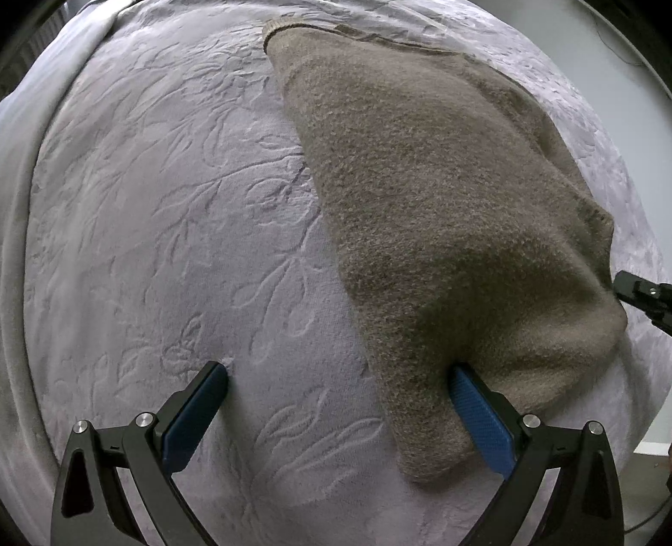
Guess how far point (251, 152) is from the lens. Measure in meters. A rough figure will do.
approximately 0.13 meters
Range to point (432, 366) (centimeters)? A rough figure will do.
approximately 10 centimeters
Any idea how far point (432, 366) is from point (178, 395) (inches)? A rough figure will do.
approximately 4 inches
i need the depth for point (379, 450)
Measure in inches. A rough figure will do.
approximately 4 inches
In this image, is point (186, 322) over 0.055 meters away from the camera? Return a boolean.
true
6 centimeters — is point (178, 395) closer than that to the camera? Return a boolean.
false
